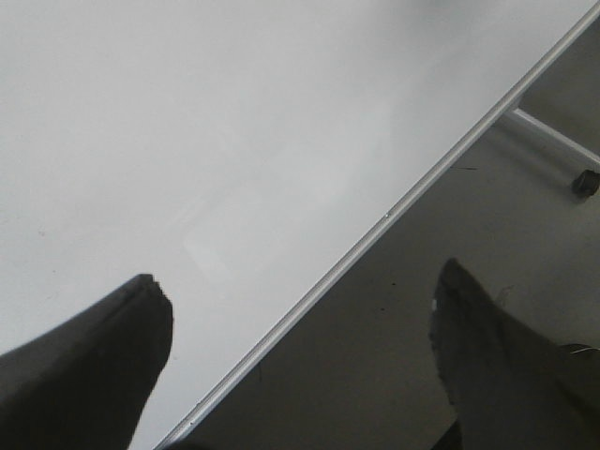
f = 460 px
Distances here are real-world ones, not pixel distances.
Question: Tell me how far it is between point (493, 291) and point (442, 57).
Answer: 79.7 centimetres.

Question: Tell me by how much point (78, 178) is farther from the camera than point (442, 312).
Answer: 21.1 centimetres.

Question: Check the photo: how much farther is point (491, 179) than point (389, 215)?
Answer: 73.0 centimetres.

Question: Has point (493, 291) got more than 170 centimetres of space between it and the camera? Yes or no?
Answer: No.

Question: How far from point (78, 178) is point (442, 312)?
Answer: 28.4 centimetres.

